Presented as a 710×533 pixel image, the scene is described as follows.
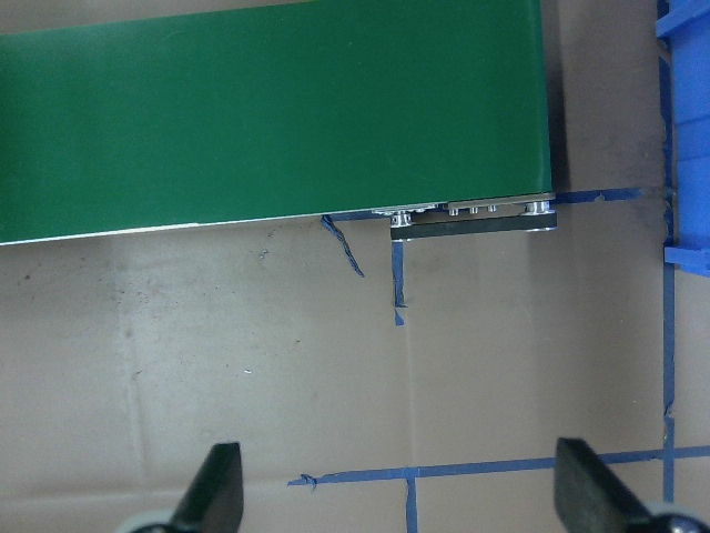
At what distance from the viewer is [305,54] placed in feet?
1.22

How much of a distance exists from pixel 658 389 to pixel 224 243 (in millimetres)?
412

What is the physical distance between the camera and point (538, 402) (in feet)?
1.54

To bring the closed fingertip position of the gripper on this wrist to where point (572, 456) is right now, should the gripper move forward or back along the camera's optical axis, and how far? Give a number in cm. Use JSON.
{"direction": "back", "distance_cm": 2.7}

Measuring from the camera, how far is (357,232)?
0.45m

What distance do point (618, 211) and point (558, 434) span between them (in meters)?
0.21

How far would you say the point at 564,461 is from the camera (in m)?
0.14

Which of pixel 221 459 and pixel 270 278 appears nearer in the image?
pixel 221 459

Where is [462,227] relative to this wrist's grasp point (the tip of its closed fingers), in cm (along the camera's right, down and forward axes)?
(6.8, -8.8, 23.2)

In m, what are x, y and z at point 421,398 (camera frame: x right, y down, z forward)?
(0.058, 0.119, 0.469)

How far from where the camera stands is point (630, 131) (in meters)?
0.44

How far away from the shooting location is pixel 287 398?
47.0cm

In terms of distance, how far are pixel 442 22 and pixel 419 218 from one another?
141 millimetres

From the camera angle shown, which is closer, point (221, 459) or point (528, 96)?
point (221, 459)

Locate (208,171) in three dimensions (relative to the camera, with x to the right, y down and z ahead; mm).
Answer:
(-110, -70, 379)

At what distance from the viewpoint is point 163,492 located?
480mm

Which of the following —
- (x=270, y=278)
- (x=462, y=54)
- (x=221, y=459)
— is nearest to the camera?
(x=221, y=459)

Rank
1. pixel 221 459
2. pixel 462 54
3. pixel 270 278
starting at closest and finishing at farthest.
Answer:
pixel 221 459 < pixel 462 54 < pixel 270 278

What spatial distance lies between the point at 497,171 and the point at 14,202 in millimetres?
359

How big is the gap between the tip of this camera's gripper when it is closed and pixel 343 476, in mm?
346

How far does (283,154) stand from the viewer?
0.38 metres

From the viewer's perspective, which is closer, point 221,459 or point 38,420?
point 221,459

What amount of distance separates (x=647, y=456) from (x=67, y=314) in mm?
544

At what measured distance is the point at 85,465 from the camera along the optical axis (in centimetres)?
47.8

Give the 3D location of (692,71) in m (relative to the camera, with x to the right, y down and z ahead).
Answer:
(0.269, -0.156, 0.410)

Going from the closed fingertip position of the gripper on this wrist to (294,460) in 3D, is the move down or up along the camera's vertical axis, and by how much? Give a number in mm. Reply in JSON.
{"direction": "down", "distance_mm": 121}

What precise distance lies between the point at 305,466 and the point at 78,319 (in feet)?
0.81
